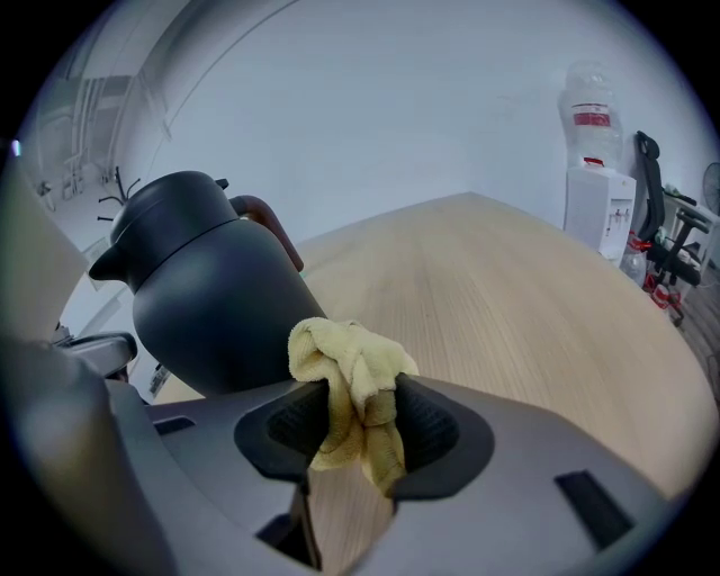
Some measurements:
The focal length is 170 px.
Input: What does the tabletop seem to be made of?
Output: Wood or wood-look laminate
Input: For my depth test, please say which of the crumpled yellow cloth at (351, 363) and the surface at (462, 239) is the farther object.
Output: The surface at (462, 239).
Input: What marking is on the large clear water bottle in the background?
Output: It has a red and white label on it.
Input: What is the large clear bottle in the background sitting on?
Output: The large clear bottle is on top of a white water dispenser.
